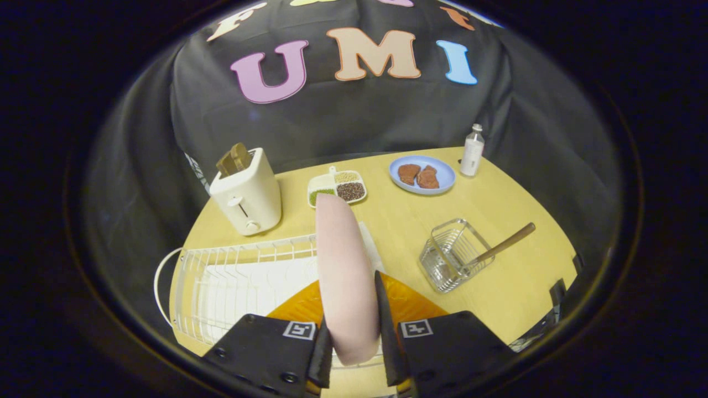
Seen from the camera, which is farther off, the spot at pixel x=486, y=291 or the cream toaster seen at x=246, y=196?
The cream toaster seen at x=246, y=196
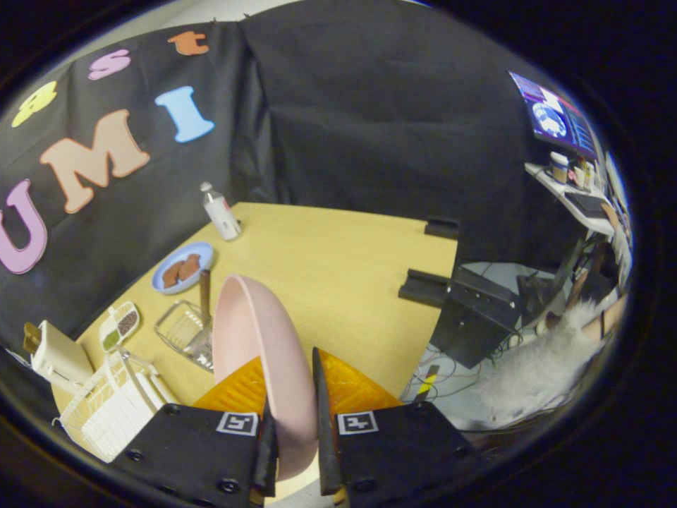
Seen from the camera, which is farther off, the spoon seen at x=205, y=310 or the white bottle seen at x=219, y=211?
The white bottle
